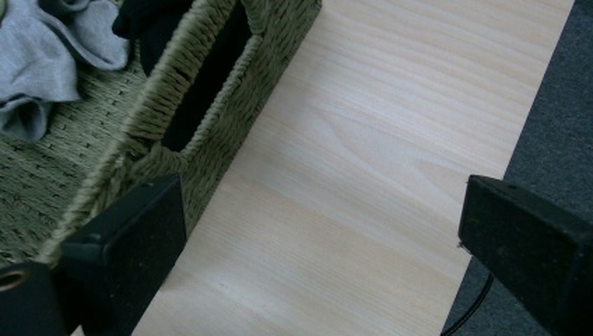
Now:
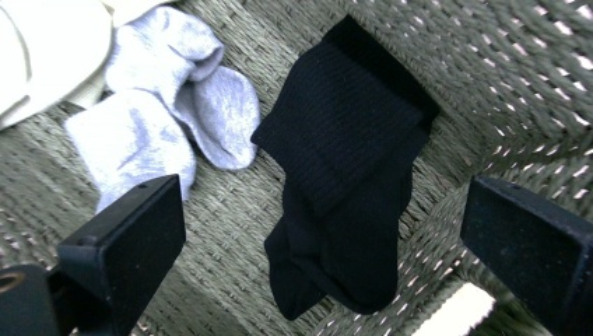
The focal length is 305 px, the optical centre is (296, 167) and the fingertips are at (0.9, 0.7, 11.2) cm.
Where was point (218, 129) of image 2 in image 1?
[97, 45]
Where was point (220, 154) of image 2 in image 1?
[101, 62]
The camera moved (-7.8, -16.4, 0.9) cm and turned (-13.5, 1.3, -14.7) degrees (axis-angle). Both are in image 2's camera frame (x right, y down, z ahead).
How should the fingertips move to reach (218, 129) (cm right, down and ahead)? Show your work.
Match in image 1: (97, 45)
Lens distortion: small
Corrected for the turn = (97, 45) rotated by (13.5, -1.3, 14.7) degrees = (108, -111)
Parallax in y = -111 - 129 = -240 px
Pixels from centre = -111 - 167 = -278 px
Depth = (focal length · move down - pixels from centre · move ahead) / parallax = (305 · (-16.4) - (-278) · 0.9) / (-240) = (-5002 - (-250.2)) / (-240) = -4751.8 / (-240) = 19.8 cm
Right of the camera = (x - centre x) · depth / focal length = (218 - 296) · 19.8 / 305 = -5.1 cm
Down from the camera = (y - centre y) · depth / focal length = (129 - 167) · 19.8 / 305 = -2.5 cm
Offset = (right, down, depth) - fingertips = (-5.1, -2.5, 19.8) - (0.9, 0.7, 11.2) = (-6.0, -3.2, 8.6) cm
Would closing now pinch that exact spot? no
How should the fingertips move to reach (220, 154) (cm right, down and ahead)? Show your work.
Match in image 1: (101, 62)
Lens distortion: small
Corrected for the turn = (101, 62) rotated by (13.5, -1.3, 14.7) degrees = (111, -87)
Parallax in y = -87 - 154 = -241 px
Pixels from centre = -87 - 167 = -254 px
Depth = (focal length · move down - pixels from centre · move ahead) / parallax = (305 · (-16.4) - (-254) · 0.9) / (-241) = (-5002 - (-228.6)) / (-241) = -4773.4 / (-241) = 19.8 cm
Right of the camera = (x - centre x) · depth / focal length = (220 - 296) · 19.8 / 305 = -4.9 cm
Down from the camera = (y - centre y) · depth / focal length = (154 - 167) · 19.8 / 305 = -0.8 cm
Offset = (right, down, depth) - fingertips = (-4.9, -0.8, 19.8) - (0.9, 0.7, 11.2) = (-5.8, -1.5, 8.6) cm
Would closing now pinch that exact spot? no
